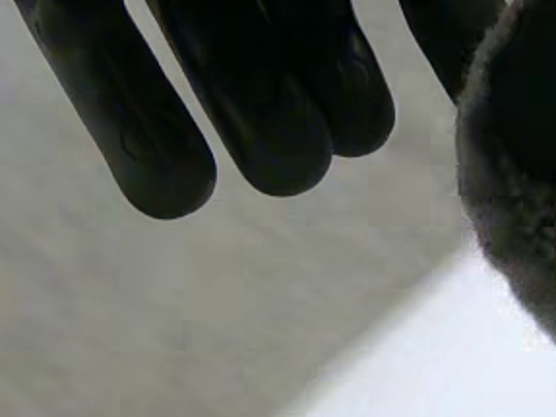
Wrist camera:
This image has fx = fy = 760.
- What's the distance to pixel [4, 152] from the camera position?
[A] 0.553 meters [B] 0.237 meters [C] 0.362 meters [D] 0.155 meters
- A
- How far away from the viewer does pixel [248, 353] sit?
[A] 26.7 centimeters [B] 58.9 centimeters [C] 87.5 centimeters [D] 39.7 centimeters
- B
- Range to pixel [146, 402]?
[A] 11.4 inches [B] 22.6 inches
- B
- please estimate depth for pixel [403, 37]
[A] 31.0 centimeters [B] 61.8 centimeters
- B
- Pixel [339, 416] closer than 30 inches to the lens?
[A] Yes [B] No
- A
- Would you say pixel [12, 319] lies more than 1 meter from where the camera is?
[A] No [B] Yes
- A
